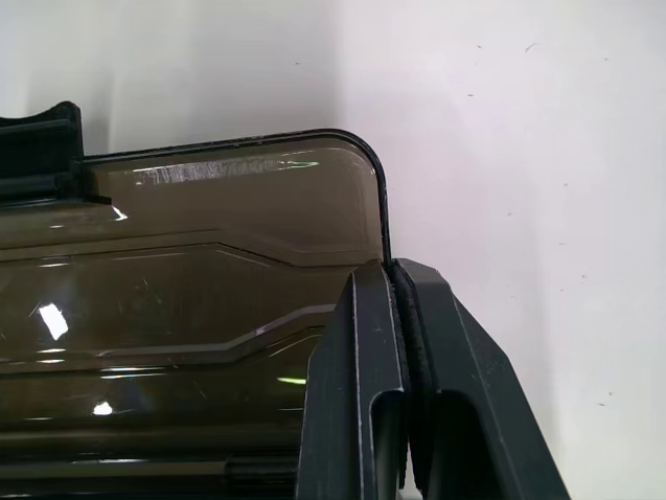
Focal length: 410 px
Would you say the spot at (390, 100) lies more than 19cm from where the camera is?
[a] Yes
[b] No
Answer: [b]
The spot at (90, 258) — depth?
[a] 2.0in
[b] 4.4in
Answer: [b]
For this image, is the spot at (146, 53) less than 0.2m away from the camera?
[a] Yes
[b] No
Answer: [a]
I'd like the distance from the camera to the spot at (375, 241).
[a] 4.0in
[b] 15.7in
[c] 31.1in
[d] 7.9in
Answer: [a]
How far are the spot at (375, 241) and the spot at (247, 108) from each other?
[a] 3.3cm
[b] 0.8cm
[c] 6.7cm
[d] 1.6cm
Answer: [c]
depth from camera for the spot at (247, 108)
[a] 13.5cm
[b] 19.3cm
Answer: [a]
